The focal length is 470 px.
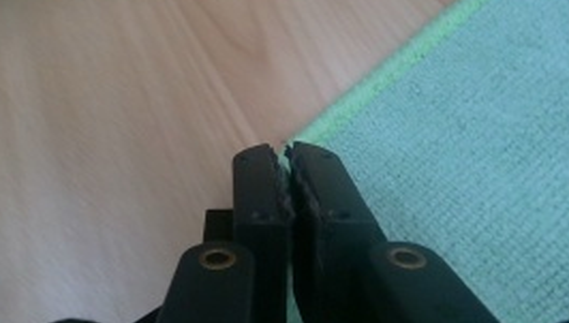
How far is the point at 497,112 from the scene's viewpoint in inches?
4.88

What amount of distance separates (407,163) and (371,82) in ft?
0.085

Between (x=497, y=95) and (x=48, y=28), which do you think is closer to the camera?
(x=497, y=95)

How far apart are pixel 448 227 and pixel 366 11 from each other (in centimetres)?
7.0

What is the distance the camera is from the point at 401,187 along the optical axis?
11.1 cm

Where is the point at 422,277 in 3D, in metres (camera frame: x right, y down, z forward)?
(0.019, 0.016, 0.067)

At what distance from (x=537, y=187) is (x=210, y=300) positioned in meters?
0.089

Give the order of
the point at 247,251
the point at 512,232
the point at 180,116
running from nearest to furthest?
the point at 247,251 → the point at 512,232 → the point at 180,116

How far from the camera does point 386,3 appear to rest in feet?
0.463

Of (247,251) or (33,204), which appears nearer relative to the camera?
(247,251)

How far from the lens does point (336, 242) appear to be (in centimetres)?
7.3

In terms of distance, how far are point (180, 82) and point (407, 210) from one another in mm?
75

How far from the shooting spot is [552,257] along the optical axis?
10.1 cm

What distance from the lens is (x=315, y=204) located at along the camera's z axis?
0.258 feet

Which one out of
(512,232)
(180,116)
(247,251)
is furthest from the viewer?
(180,116)

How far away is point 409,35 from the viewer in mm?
136

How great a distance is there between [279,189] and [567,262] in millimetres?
59

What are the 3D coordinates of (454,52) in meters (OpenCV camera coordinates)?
(0.046, -0.030, 0.132)

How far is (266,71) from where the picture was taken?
13.6 cm

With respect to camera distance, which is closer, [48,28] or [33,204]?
[33,204]

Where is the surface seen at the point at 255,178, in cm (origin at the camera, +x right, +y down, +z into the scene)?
(-0.6, 0.3, 8.7)

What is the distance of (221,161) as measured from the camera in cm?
12.6

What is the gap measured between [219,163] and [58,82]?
0.062 metres
